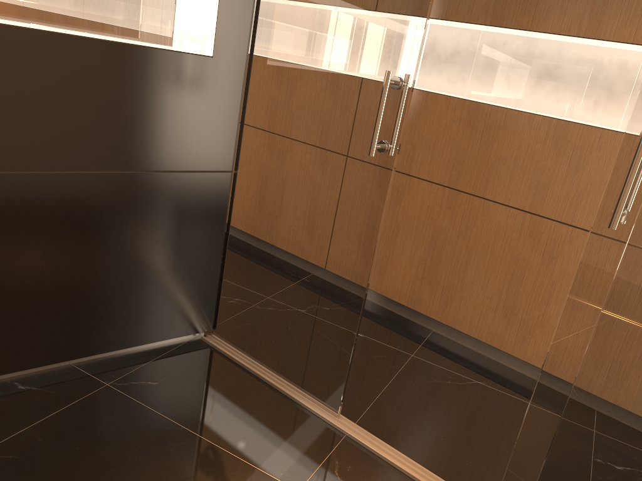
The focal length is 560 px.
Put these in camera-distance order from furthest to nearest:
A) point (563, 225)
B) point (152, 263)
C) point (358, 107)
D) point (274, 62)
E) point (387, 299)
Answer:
point (387, 299) > point (563, 225) > point (152, 263) > point (274, 62) > point (358, 107)

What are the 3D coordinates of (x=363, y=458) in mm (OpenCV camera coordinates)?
(177, 911, 2326)

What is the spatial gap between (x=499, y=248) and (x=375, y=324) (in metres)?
0.90

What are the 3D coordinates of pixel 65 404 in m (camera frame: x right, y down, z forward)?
(-1.06, 0.68, 2.31)

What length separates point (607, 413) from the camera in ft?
5.80

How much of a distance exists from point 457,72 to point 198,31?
5.10ft

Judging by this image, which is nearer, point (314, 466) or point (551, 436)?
point (551, 436)

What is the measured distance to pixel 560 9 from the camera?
9.23ft

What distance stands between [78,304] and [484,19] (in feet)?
8.33

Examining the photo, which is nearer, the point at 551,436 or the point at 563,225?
the point at 551,436

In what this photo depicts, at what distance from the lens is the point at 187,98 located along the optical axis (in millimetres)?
2425

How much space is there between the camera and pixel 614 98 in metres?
2.72

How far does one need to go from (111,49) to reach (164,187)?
0.62 m

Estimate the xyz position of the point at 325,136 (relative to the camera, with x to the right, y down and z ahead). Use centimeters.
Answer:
(2, -43, 233)

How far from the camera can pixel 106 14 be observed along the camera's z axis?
2.10 metres

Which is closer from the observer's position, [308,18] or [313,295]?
[308,18]

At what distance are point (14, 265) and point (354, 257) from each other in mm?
1362

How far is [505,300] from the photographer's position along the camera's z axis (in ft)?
10.5

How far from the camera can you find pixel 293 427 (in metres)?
2.43

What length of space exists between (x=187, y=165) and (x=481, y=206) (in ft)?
5.54

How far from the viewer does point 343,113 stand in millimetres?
2257

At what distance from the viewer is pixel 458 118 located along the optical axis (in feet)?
10.6

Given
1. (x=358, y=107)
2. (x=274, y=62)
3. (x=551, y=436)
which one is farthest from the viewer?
(x=274, y=62)
